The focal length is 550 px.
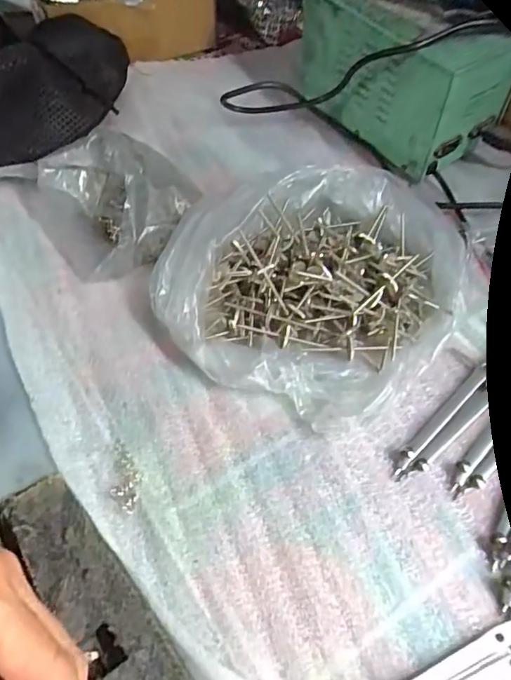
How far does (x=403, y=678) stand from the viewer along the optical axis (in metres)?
0.25

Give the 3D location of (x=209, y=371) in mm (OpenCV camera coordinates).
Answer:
(-28, 19, 328)

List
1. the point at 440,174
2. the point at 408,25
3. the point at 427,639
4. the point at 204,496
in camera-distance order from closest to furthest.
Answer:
the point at 427,639 → the point at 204,496 → the point at 408,25 → the point at 440,174

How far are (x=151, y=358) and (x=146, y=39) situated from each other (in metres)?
0.37

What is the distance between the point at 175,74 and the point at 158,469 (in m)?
0.38

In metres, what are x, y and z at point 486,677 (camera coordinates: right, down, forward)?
(0.104, 0.153, 0.246)

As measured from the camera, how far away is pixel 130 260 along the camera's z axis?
0.37 metres

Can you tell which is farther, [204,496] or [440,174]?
[440,174]

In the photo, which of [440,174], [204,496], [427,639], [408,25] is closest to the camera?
[427,639]

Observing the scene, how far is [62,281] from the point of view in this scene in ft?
1.25

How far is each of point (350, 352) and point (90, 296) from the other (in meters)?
0.18

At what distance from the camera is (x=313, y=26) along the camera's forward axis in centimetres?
45.4

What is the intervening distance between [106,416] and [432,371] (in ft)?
0.66

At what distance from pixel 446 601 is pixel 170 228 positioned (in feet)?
0.94

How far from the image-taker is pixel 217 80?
1.652ft

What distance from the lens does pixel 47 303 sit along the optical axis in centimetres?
36.9

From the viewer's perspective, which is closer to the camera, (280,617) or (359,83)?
(280,617)

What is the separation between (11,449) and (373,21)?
38.3 cm

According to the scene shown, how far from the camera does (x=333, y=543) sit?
0.925 ft

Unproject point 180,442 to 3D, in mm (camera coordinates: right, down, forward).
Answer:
(-43, 59, 312)

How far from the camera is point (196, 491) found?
298 mm

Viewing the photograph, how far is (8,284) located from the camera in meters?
0.38

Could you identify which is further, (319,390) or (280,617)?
(319,390)
